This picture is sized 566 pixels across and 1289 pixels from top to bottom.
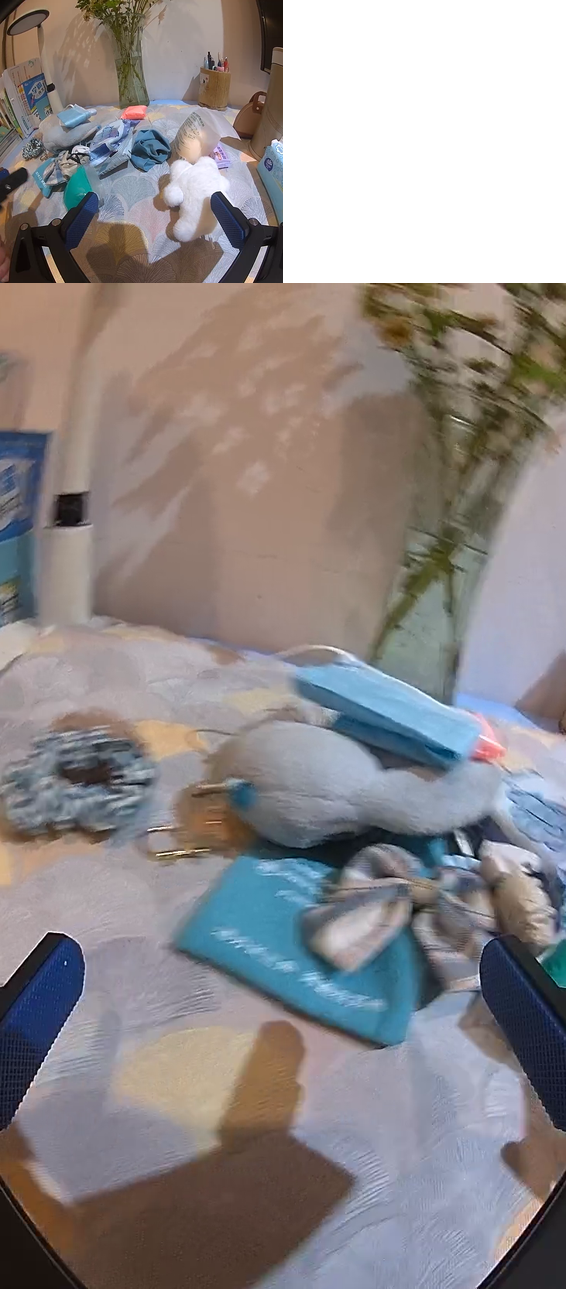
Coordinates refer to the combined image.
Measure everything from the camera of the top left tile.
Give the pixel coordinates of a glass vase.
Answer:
(131, 80)

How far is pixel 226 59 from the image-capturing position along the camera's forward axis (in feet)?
0.910

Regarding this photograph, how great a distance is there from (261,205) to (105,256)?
195 mm

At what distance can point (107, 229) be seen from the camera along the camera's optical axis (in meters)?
0.122

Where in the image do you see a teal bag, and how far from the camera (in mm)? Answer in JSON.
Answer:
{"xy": [76, 189], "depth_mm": 124}

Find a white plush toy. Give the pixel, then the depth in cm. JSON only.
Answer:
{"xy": [195, 191], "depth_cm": 11.0}

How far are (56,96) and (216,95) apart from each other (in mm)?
543

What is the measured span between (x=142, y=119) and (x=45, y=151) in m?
0.249

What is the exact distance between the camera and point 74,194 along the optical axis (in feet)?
0.401

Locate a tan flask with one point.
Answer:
[280,97]

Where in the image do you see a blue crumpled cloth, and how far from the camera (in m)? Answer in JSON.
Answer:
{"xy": [150, 148], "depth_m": 0.184}

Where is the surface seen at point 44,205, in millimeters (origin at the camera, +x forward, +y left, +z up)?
(148, 152, -92)

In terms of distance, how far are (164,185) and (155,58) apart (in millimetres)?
371

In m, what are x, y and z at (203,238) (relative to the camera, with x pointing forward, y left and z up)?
(0.099, -0.062, -0.097)

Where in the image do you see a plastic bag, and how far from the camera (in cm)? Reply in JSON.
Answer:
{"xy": [197, 135], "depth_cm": 14.9}

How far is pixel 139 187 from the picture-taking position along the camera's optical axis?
0.164 meters

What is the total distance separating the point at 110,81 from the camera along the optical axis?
1.405 feet

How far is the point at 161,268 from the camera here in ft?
0.267

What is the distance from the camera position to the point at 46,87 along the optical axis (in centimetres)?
39.2

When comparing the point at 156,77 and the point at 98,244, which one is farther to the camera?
the point at 156,77

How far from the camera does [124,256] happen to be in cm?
9.5

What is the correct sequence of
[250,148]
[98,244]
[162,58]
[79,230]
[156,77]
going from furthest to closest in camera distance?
[156,77]
[162,58]
[250,148]
[98,244]
[79,230]

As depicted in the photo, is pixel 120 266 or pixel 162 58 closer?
pixel 120 266
